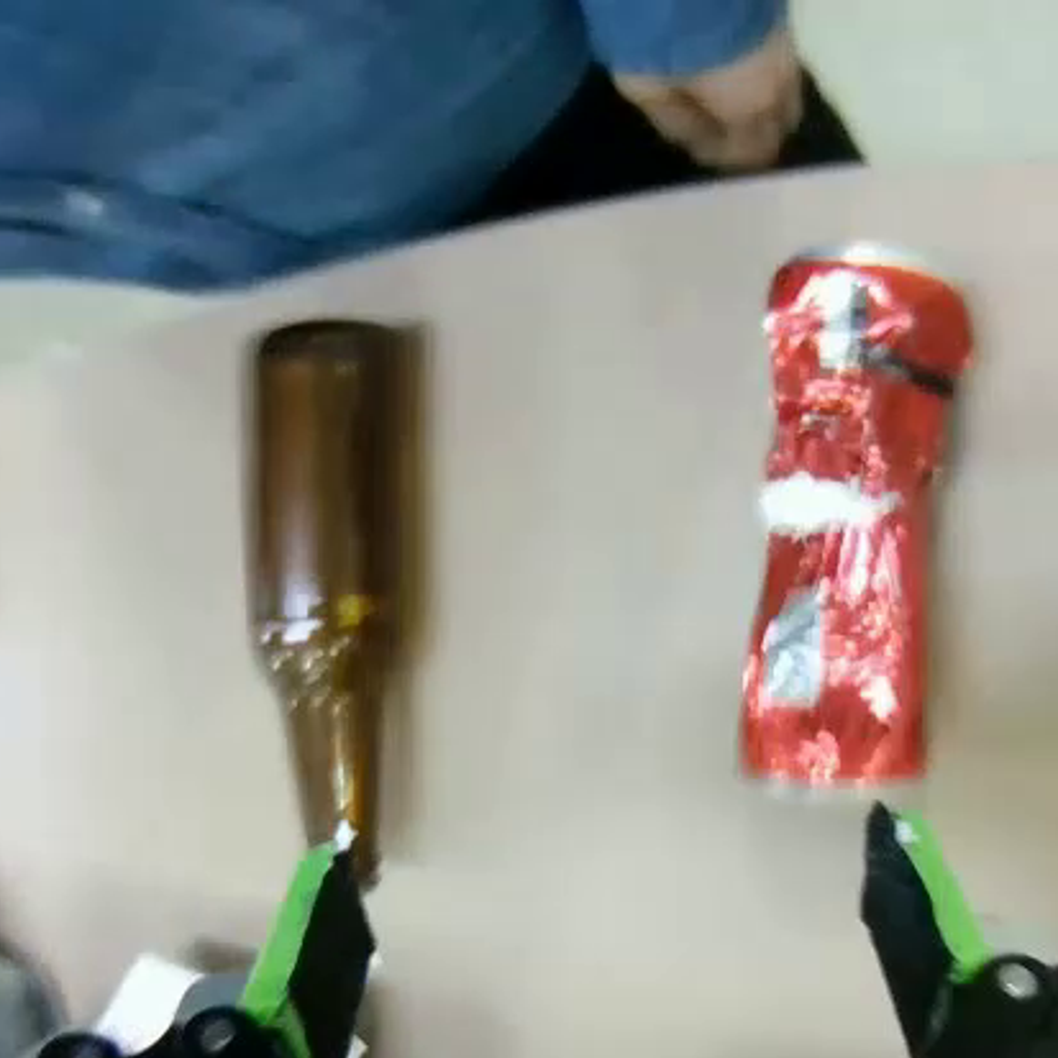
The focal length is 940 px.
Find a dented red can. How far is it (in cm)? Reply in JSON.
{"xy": [844, 526], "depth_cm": 21.5}
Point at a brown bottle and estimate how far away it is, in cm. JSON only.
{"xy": [324, 549], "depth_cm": 29.5}
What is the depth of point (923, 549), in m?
0.217
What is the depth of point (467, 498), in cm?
31.6
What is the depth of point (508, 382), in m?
0.305
